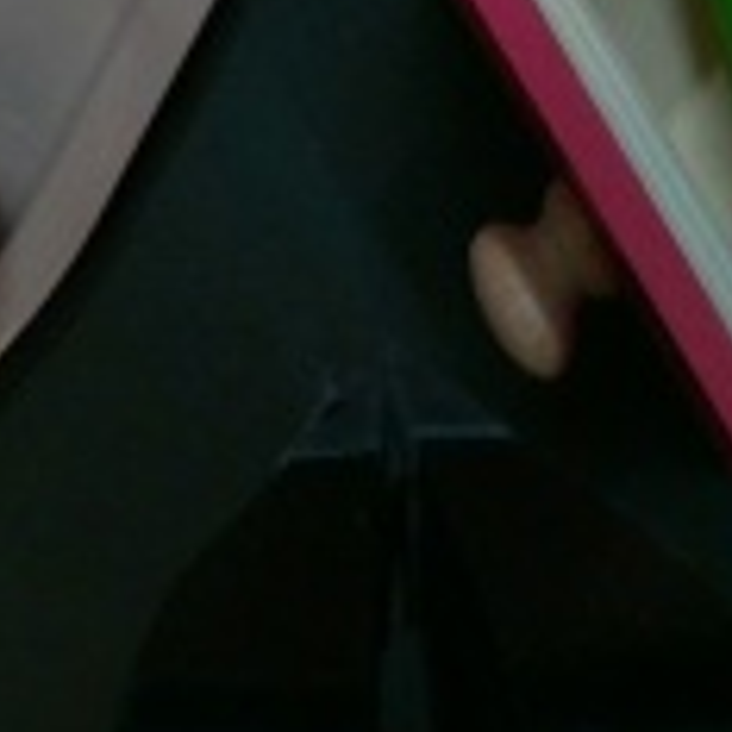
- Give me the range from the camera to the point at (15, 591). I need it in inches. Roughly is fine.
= 10
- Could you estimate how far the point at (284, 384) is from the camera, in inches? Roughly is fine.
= 10
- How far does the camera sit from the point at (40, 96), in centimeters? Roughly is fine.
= 24
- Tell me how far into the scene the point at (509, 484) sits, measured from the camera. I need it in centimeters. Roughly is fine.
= 11
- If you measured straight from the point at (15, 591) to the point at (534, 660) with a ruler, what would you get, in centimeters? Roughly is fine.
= 21
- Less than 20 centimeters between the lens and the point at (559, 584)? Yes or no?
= Yes.
